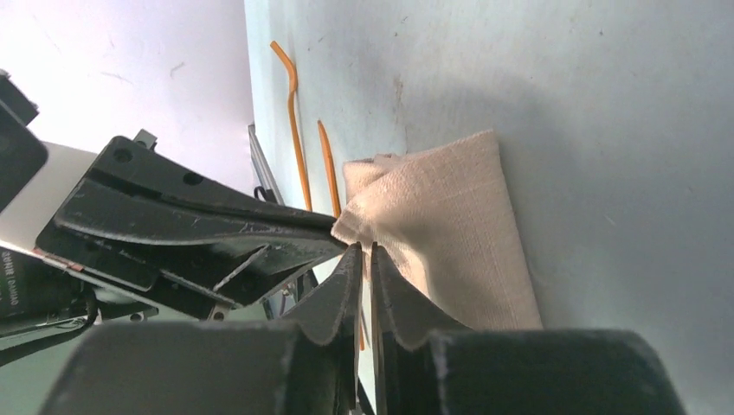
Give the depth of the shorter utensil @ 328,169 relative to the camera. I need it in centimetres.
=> Seen from the camera, the shorter utensil @ 328,169 lies at a depth of 30.2cm.
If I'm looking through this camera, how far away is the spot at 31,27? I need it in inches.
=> The distance between the lens and the spot at 31,27 is 21.3in.
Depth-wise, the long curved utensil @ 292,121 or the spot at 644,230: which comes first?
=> Comparing how far the long curved utensil @ 292,121 and the spot at 644,230 are from the camera, the nearer is the spot at 644,230.
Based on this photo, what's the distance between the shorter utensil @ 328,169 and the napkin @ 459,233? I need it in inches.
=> The straight-line distance between the shorter utensil @ 328,169 and the napkin @ 459,233 is 7.8in.
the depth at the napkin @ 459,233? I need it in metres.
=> The napkin @ 459,233 lies at roughly 0.117m from the camera.
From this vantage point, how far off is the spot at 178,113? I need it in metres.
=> Along the camera's viewing axis, the spot at 178,113 is 0.693m out.
